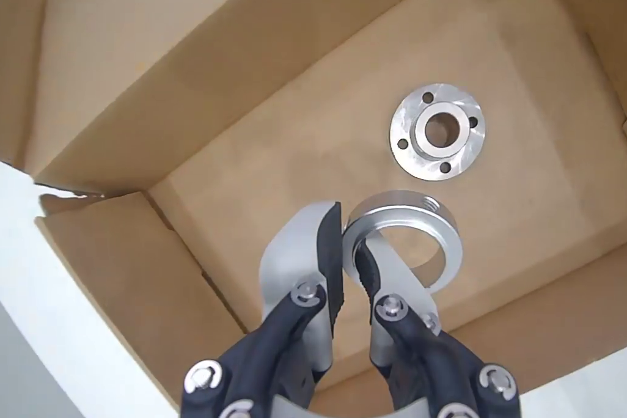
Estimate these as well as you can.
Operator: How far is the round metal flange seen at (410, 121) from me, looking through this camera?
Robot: It's roughly 17.4 cm from the lens.
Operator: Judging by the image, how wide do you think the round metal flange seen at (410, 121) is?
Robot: It's about 5.6 cm across.
